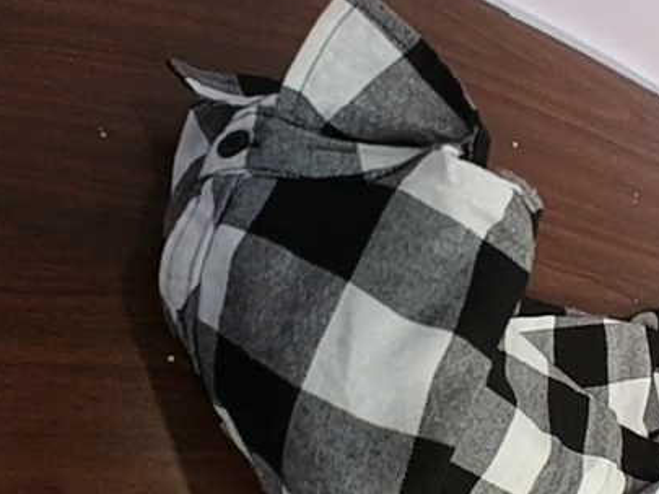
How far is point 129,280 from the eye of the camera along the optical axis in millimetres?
230

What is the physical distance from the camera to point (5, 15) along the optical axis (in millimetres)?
239

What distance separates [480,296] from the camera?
0.17 meters

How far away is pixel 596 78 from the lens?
445mm

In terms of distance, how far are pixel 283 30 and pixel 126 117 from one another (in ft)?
0.37

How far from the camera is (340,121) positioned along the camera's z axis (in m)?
0.20

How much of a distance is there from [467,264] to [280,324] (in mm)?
63

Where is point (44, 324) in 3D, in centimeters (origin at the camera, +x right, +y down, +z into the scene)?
(-12.1, 3.1, 20.9)

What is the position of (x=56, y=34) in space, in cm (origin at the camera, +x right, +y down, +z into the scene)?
(-14.4, -11.0, 24.8)

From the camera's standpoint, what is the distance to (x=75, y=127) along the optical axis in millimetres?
240

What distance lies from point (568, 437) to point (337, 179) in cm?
20.2

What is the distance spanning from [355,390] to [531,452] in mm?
142

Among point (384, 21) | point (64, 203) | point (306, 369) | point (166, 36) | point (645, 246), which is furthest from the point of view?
point (645, 246)

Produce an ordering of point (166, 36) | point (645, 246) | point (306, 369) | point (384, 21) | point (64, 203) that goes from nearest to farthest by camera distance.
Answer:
point (306, 369), point (384, 21), point (64, 203), point (166, 36), point (645, 246)

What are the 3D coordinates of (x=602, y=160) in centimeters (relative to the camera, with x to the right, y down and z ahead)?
(22.2, -7.4, 40.6)

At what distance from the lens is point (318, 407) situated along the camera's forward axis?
15.4 centimetres

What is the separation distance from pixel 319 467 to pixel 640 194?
398 mm

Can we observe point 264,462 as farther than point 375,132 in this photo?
No

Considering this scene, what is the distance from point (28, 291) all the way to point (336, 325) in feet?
0.46

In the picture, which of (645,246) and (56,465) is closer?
(56,465)

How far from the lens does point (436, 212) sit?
0.17m

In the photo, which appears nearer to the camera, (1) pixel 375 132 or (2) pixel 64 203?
(1) pixel 375 132

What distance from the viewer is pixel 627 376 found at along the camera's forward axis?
30.5 centimetres
